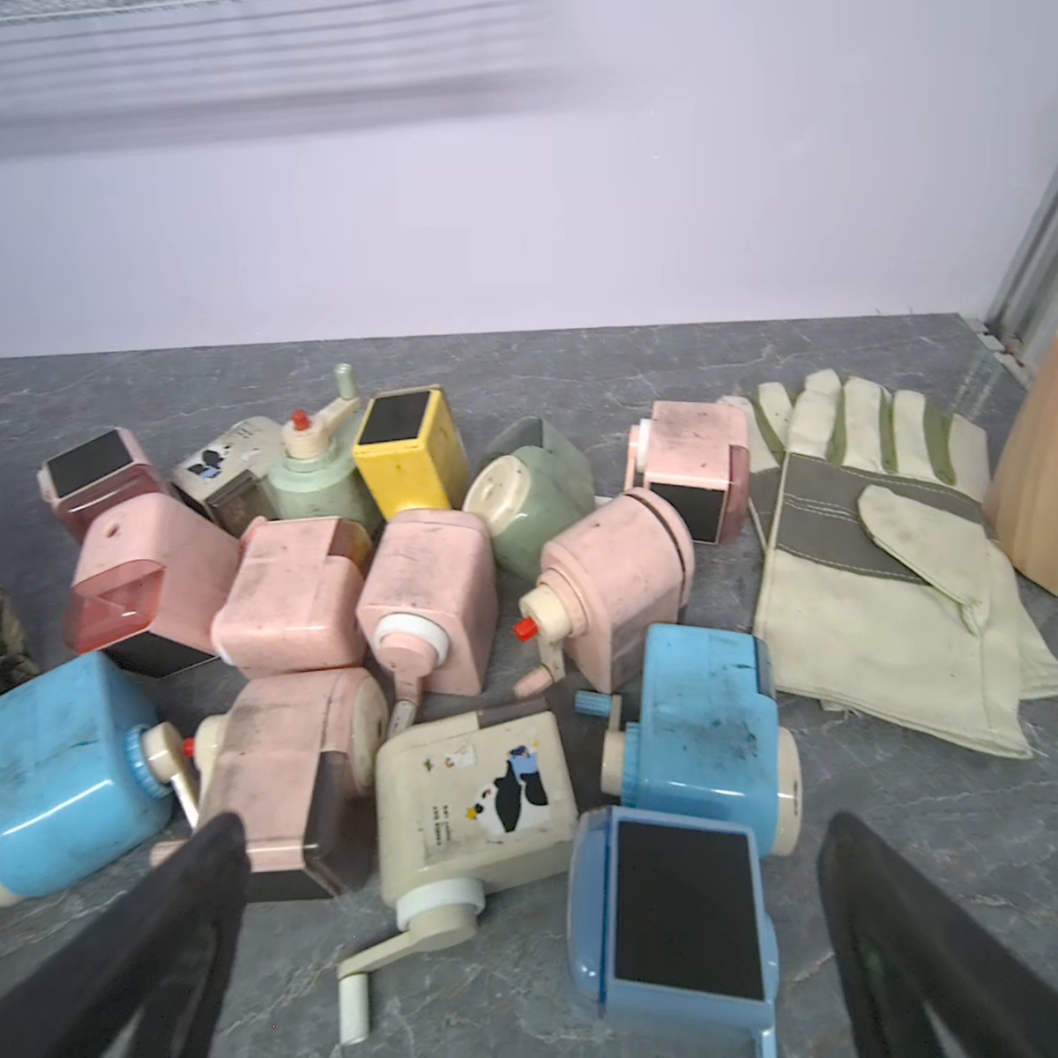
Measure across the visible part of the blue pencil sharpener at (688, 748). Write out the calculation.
Actual span ≈ 7.6 cm
Opposite edges: (601, 776), (778, 721)
Apparent span = √((778 − 601)² + (776 − 721)²) = 185 px
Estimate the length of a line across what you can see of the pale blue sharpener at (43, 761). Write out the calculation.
Actual span ≈ 9.3 cm
Opposite edges: (4, 694), (104, 864)
Apparent span = √((104 − 4)² + (864 − 694)²) = 197 px
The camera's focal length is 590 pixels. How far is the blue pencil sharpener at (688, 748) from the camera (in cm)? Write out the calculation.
Depth = focal length × actual span ÷ apparent span = 590 × 7.6 ÷ 185 = 24.2 cm
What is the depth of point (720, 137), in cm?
45.1
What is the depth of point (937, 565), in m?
0.335
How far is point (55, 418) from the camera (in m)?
0.563
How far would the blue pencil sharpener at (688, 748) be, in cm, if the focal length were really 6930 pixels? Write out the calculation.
Depth = focal length × actual span ÷ apparent span = 6930 × 7.6 ÷ 185 = 284.7 cm
